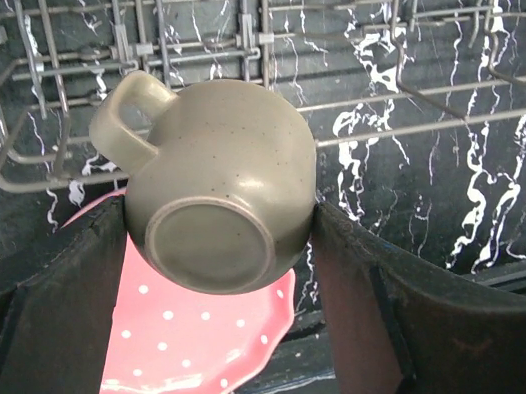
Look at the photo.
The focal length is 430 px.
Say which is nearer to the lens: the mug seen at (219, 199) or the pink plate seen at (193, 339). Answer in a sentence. Of the mug seen at (219, 199) and the pink plate seen at (193, 339), the one in front from the camera's view is the mug.
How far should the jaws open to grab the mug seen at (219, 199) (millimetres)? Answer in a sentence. The physical width of the mug seen at (219, 199) comes out to 57 millimetres.
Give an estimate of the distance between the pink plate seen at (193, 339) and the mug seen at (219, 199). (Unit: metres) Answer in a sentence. The direct distance between the pink plate seen at (193, 339) and the mug seen at (219, 199) works out to 0.27 metres.
